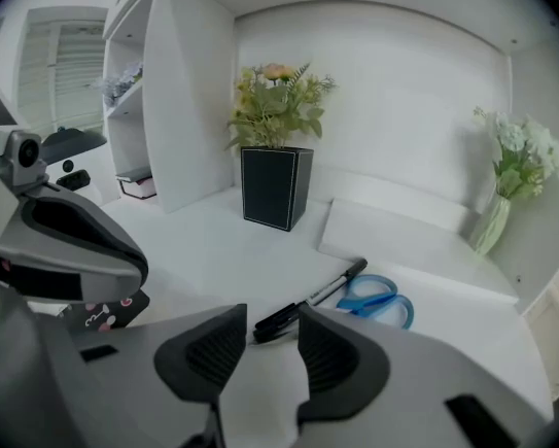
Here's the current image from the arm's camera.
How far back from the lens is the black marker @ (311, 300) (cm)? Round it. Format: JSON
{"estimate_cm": 13}
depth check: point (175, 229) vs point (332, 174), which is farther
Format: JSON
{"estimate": "point (332, 174)"}
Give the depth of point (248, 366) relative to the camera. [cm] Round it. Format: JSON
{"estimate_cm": 8}
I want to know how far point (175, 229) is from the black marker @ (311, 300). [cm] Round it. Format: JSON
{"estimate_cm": 23}
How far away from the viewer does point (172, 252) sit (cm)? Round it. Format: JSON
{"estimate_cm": 18}
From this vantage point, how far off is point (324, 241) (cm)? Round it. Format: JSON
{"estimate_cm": 20}
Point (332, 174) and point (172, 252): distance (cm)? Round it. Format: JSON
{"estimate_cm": 34}
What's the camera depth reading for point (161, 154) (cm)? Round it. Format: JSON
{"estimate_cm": 23}
